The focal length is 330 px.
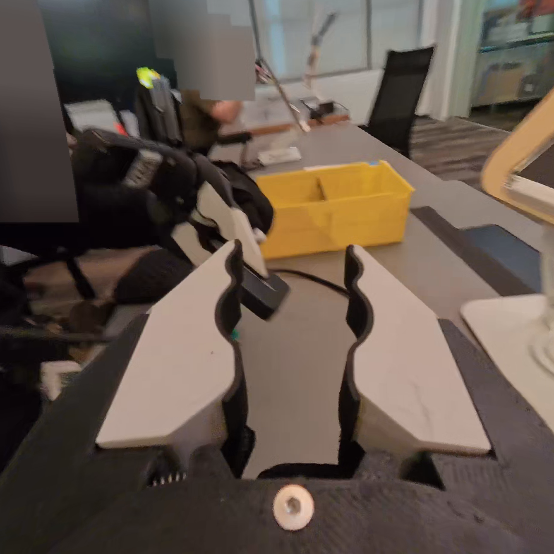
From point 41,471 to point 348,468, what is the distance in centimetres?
28.5

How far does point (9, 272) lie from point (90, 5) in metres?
3.862

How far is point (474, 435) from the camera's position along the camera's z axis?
61mm

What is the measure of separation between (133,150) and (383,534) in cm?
31.6

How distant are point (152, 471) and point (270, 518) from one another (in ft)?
0.077

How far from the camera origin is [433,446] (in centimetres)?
6.0

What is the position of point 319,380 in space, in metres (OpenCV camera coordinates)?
(0.050, 0.117, 0.376)

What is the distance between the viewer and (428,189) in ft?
2.665

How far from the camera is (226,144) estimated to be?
179.0cm

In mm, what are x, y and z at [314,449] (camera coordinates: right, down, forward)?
(37, 161, 309)

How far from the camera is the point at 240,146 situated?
1.720 metres

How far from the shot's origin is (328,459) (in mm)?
299

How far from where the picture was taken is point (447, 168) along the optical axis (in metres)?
2.985

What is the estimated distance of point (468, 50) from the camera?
14.147ft

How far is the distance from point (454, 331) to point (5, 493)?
9.8cm

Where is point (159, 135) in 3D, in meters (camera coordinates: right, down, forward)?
(-0.674, -0.835, 1.999)

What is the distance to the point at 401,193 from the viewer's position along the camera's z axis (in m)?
0.555
